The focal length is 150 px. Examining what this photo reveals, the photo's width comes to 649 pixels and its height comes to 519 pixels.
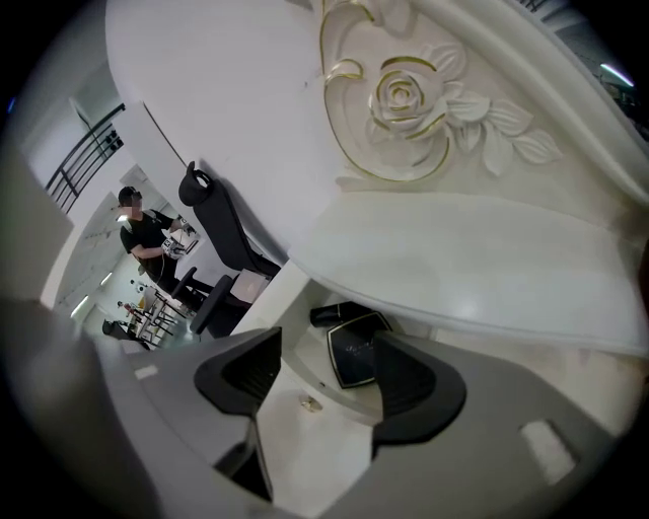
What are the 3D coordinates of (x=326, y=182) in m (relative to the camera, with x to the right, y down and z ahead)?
(-0.004, -0.133, 0.264)

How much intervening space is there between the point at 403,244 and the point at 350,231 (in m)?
0.057

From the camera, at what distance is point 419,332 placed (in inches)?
5.39

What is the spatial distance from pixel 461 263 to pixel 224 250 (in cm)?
110.5

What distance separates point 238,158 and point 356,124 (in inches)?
15.43

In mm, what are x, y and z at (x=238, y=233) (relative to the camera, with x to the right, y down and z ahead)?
(-421, -104, 660)

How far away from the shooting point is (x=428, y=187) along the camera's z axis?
0.135 metres

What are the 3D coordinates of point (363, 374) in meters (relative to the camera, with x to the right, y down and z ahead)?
(0.036, 0.120, 0.130)

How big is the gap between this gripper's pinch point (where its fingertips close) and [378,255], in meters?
0.073

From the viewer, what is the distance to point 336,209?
20.5cm

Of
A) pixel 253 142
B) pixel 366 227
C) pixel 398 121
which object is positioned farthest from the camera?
pixel 253 142

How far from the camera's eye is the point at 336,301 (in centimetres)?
19.5

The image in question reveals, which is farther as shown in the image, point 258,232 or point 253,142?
point 258,232

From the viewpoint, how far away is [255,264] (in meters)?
0.790

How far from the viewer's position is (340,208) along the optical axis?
0.200 metres

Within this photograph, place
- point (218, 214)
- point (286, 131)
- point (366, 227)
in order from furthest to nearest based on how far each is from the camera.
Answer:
point (218, 214) → point (286, 131) → point (366, 227)

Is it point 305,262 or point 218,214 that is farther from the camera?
point 218,214

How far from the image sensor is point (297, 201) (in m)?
0.362

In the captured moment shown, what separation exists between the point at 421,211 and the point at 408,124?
0.261 feet

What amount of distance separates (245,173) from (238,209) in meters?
0.340

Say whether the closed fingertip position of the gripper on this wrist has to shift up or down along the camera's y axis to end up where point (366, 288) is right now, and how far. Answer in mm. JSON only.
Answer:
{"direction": "up", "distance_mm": 30}

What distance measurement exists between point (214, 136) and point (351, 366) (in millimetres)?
620

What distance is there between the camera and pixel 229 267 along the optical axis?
1028 millimetres

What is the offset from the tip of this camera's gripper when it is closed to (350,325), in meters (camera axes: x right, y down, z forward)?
(0.031, 0.023, 0.051)

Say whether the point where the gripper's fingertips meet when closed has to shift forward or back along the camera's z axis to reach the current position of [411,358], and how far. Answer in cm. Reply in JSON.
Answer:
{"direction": "back", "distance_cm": 5.3}

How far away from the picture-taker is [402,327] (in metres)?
0.147

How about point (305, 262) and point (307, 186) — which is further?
point (307, 186)
